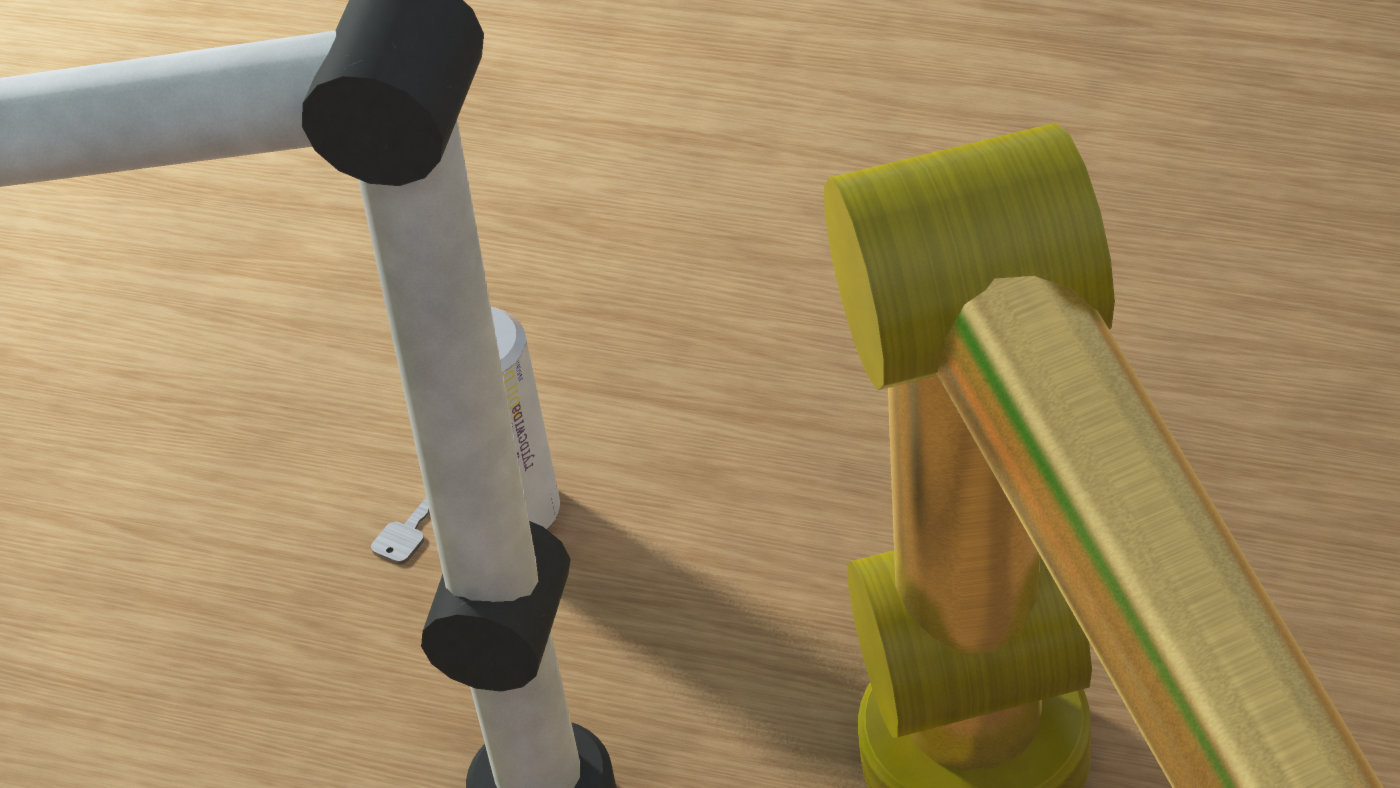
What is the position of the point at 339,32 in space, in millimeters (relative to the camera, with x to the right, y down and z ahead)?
(-133, -133, 1111)

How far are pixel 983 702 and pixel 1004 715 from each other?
3.2 cm

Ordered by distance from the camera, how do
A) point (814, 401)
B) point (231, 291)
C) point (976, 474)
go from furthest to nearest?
point (231, 291), point (814, 401), point (976, 474)

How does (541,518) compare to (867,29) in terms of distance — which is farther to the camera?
(867,29)

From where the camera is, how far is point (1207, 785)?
106.2cm

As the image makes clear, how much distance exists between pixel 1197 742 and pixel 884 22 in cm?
85.8

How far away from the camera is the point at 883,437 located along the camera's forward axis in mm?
1611

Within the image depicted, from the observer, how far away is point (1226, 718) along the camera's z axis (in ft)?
3.477

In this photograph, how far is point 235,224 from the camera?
1.781 metres

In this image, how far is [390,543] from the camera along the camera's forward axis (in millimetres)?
1592

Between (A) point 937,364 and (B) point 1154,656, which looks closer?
(B) point 1154,656

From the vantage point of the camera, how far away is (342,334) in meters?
1.708

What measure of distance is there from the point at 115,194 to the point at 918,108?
1.588 feet

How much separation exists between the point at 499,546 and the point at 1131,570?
31.7cm

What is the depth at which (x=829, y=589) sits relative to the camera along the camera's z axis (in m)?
1.543

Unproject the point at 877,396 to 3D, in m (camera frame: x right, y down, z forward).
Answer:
(0.096, 0.001, 1.632)

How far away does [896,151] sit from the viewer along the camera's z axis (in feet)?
5.788

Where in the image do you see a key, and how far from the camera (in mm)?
(401, 537), 1594 mm
